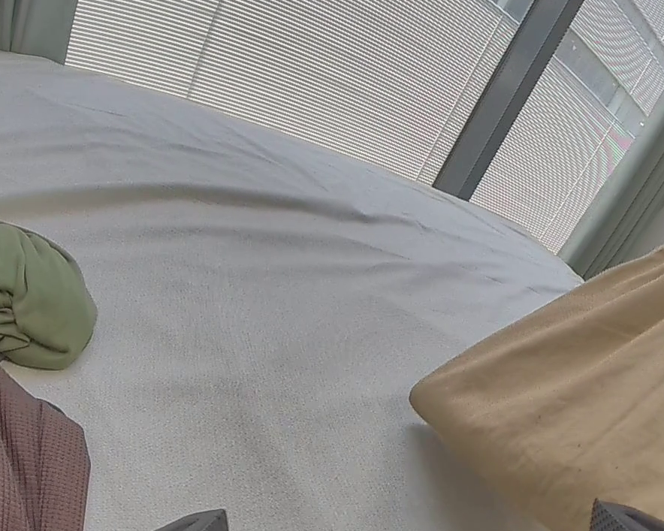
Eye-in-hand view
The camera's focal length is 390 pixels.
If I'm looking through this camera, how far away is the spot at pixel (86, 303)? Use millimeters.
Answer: 246
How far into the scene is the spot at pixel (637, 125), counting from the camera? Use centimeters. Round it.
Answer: 146
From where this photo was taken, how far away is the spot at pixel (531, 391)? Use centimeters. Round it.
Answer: 19
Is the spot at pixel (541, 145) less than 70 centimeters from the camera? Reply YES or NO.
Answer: NO
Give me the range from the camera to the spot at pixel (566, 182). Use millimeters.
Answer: 1556
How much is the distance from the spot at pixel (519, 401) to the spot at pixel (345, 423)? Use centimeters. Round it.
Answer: 13
